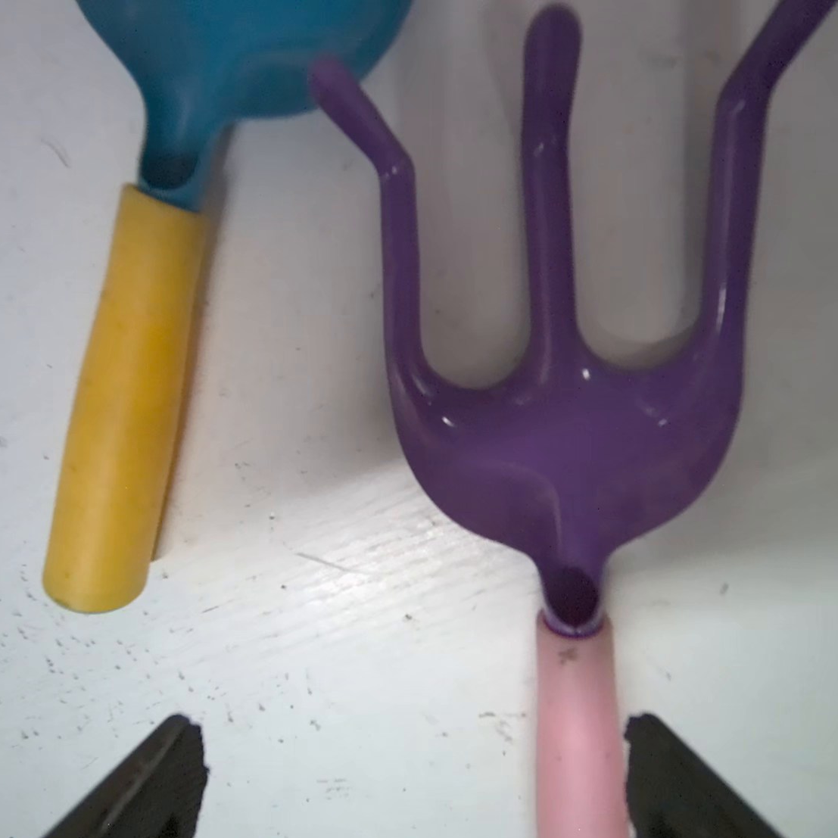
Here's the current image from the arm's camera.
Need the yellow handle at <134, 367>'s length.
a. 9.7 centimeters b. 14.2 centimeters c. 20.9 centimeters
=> a
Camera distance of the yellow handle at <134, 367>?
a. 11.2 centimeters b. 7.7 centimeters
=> a
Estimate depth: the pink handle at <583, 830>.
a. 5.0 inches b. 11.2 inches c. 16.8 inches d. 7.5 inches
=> a
